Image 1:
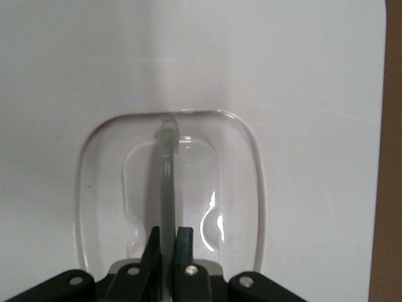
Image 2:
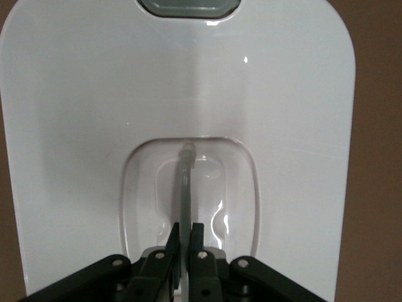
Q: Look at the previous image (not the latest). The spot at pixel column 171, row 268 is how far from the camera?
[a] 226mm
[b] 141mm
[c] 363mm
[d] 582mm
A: b
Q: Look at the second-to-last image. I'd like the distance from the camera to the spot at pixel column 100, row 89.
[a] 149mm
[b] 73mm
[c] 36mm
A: a
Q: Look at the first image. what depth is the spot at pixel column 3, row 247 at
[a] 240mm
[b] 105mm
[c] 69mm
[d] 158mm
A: d
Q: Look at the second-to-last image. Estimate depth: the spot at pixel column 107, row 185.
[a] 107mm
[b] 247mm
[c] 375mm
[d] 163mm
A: d
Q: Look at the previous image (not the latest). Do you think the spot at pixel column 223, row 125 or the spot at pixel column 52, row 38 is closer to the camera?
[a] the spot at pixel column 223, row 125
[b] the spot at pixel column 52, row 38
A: b
